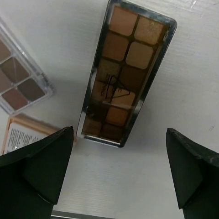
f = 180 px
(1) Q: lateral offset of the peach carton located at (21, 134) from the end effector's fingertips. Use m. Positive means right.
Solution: -0.102
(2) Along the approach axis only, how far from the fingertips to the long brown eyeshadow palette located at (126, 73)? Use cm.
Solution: 4.0
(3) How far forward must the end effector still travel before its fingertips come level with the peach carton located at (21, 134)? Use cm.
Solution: 1.5
